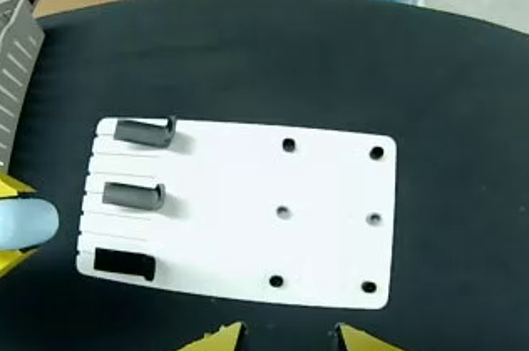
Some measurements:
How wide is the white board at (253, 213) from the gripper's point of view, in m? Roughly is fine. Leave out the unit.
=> 0.16
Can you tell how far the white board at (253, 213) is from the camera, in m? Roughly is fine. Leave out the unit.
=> 0.31
